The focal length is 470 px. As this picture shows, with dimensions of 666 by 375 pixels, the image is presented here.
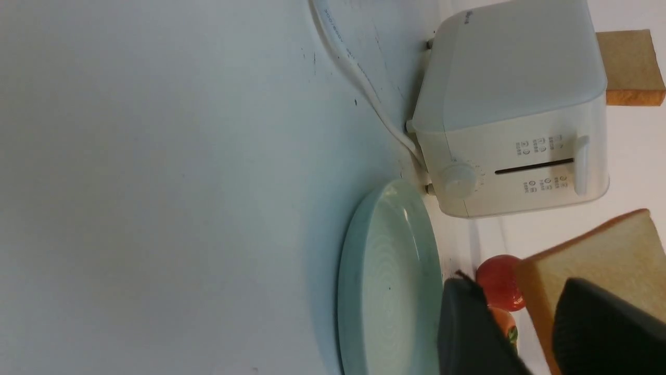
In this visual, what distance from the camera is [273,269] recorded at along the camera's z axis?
0.757ft

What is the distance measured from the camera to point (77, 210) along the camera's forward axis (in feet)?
0.450

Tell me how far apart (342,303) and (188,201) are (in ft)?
0.442

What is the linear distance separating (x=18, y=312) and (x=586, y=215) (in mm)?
912

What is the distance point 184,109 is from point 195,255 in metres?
0.056

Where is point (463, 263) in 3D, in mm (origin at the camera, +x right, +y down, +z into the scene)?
(158, 88, 586)

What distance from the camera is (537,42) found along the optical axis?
440mm

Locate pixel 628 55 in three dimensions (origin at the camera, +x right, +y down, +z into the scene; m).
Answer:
(0.286, -0.135, 0.462)

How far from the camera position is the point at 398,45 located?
445mm

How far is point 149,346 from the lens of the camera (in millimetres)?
159

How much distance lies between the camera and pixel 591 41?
1.372ft

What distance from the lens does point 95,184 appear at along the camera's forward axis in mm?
143

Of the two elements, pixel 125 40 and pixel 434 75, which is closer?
pixel 125 40

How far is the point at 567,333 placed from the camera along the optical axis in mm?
108

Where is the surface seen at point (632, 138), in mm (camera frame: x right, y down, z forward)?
(482, -89, 769)

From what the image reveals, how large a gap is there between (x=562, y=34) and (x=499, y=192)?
0.524 feet

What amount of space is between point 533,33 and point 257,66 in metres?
0.336

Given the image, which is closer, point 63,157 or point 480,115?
point 63,157

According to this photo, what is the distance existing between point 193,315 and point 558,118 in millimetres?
314

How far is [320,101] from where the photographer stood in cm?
28.8

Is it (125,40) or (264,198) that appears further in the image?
(264,198)

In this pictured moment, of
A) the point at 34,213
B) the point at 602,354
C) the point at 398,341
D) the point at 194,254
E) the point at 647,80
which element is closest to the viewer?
the point at 602,354

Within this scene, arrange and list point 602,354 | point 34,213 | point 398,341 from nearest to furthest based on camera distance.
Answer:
1. point 602,354
2. point 34,213
3. point 398,341
